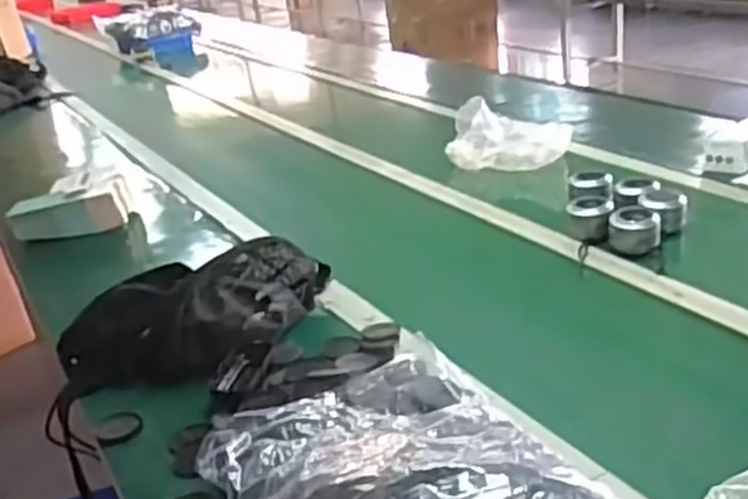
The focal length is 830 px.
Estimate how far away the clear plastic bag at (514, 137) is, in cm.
172.2
